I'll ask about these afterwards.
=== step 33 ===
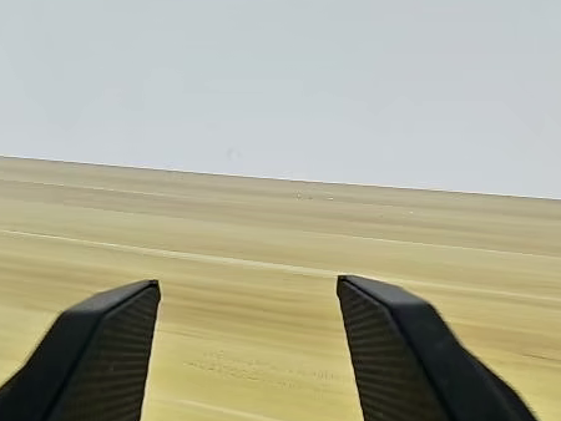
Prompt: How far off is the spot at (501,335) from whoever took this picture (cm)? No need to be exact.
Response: ~25 centimetres.

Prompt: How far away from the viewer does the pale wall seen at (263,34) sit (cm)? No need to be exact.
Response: ~55 centimetres.

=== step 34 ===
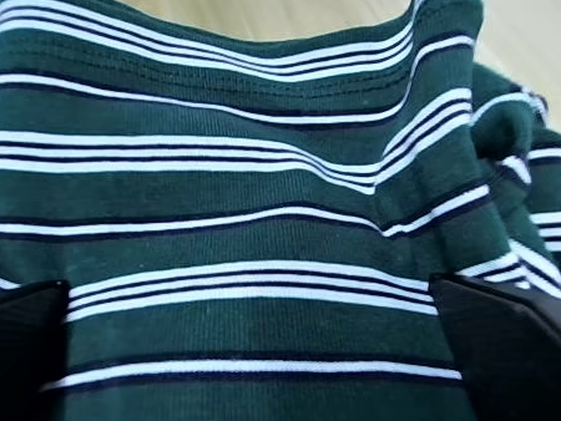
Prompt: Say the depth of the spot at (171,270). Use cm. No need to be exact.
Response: ~9 centimetres.

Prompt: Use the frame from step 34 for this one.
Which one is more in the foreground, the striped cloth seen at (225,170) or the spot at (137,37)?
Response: The striped cloth seen at (225,170).

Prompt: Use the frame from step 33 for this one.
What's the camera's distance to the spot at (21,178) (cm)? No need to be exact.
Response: ~55 centimetres.

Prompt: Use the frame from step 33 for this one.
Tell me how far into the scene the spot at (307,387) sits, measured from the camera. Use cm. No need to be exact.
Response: ~19 centimetres.

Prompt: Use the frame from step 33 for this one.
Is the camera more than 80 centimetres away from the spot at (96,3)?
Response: No.

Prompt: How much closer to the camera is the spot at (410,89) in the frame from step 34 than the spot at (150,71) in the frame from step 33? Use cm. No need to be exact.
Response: 47 centimetres.

